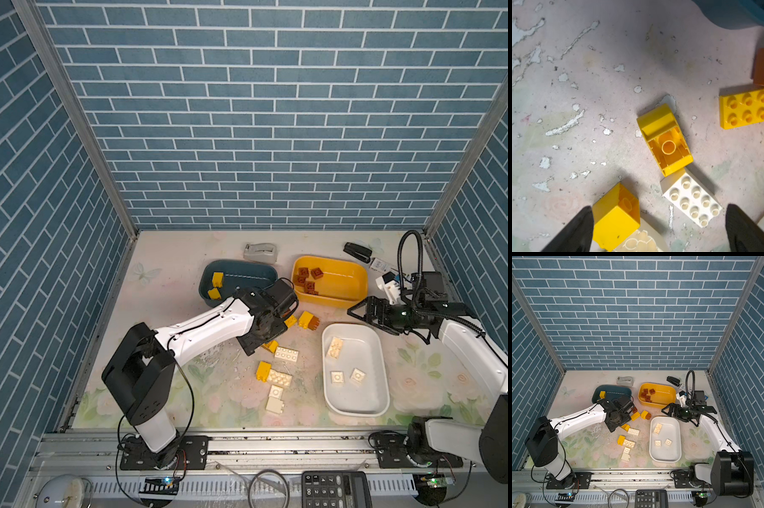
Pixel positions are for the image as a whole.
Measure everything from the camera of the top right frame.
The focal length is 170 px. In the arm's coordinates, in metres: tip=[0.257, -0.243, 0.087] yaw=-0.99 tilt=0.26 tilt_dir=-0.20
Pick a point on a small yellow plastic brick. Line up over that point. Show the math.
Small yellow plastic brick: at (615, 217)
Spot straight below the gripper: (643, 142)
Error right in the image ≈ -0.029 m
Error up in the image ≈ -0.052 m
Image right, in the arm's axes = (cos(yaw), sin(yaw)) = (cos(-0.99), sin(-0.99)) = (0.549, -0.836)
Image up, in the arm's axes = (-sin(yaw), cos(yaw)) = (0.836, 0.549)
Move = error right × image right + error up × image up = -0.029 × (0.549, -0.836) + (-0.052) × (0.836, 0.549) = (-0.059, -0.004) m
Goal = tip + move = (0.257, -0.243) + (-0.059, -0.004) = (0.198, -0.247) m
Length of the move = √((-0.059)² + (-0.004)²) = 0.059 m
Lined up before the move (within 0.02 m)? 0.059 ≥ 0.02, so no
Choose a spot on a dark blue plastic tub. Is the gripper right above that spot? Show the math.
Dark blue plastic tub: at (737, 2)
Spot straight below the gripper: (643, 142)
Error right in the image ≈ 0.047 m
Error up in the image ≈ 0.102 m
Image right, in the arm's axes = (cos(yaw), sin(yaw)) = (cos(-0.99), sin(-0.99)) = (0.549, -0.836)
Image up, in the arm's axes = (-sin(yaw), cos(yaw)) = (0.836, 0.549)
Move = error right × image right + error up × image up = 0.047 × (0.549, -0.836) + 0.102 × (0.836, 0.549) = (0.111, 0.017) m
Goal = tip + move = (0.257, -0.243) + (0.111, 0.017) = (0.368, -0.226) m
Length of the move = √(0.111² + 0.017²) = 0.112 m
Lined up (within 0.02 m)? 0.112 ≥ 0.02, so no
